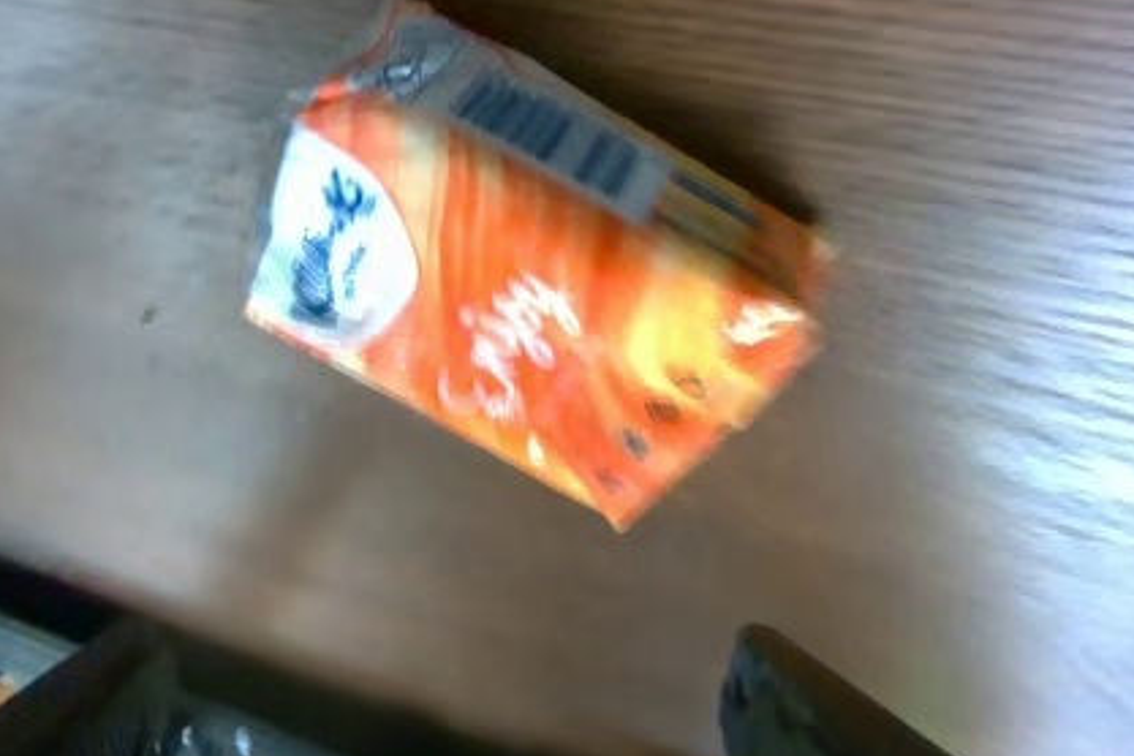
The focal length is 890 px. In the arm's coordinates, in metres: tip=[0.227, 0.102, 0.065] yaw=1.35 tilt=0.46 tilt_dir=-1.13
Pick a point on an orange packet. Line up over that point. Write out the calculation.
Orange packet: pixel (518, 265)
Going straight down, the gripper lands at: (567, 373)
Offset right in the picture: about -0.009 m
Offset up in the picture: about 0.016 m
Picture right, in the arm's axes = (cos(yaw), sin(yaw)) = (cos(1.35), sin(1.35)) = (0.219, 0.976)
Picture up, in the arm's axes = (-sin(yaw), cos(yaw)) = (-0.976, 0.219)
Move = offset right * picture right + offset up * picture up = -0.009 * (0.219, 0.976) + 0.016 * (-0.976, 0.219) = (-0.018, -0.005) m
Target = tip + move = (0.227, 0.102) + (-0.018, -0.005) = (0.209, 0.097) m
Length of the move = sqrt((-0.018)^2 + (-0.005)^2) = 0.019 m
Lined up before the move (within 0.02 m)? 0.019 < 0.02, so yes
